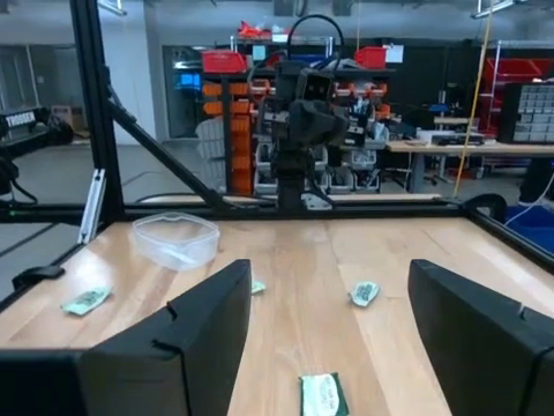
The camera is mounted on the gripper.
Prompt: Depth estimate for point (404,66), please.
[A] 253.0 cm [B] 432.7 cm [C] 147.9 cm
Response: [B] 432.7 cm

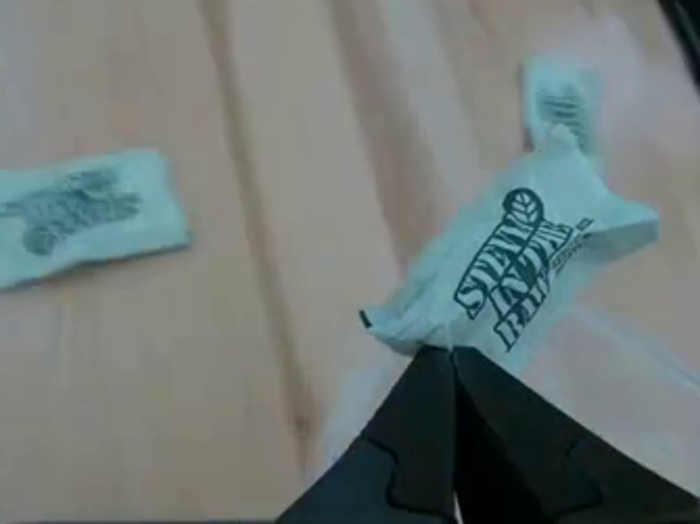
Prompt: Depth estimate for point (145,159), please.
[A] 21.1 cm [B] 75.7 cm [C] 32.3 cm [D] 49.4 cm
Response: [A] 21.1 cm

